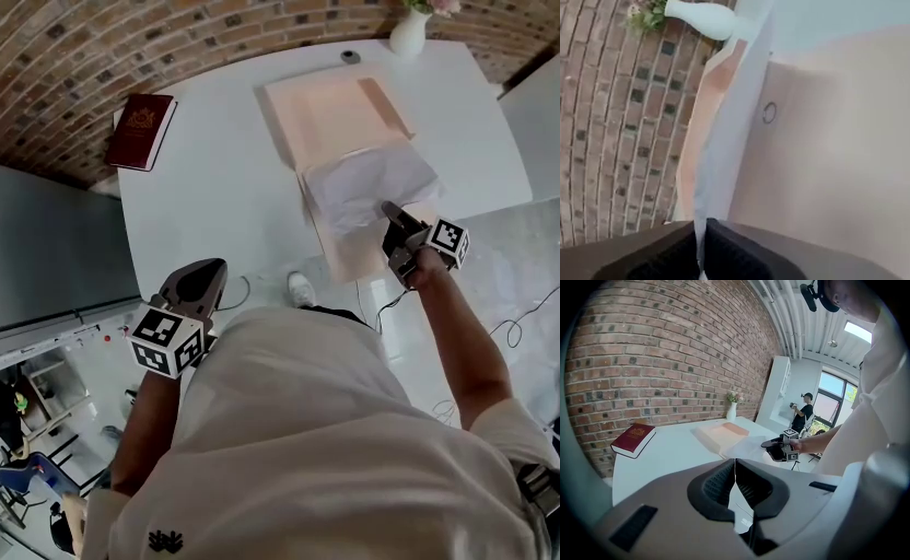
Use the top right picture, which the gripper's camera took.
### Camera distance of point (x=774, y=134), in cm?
23.6 centimeters

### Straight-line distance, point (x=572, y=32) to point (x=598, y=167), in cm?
52.0 centimeters

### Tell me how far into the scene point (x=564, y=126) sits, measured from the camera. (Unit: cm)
49.8 centimeters

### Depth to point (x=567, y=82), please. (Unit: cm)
46.3 centimeters

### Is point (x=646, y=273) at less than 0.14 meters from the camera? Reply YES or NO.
YES

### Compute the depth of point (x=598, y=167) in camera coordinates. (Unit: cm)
58.8 centimeters

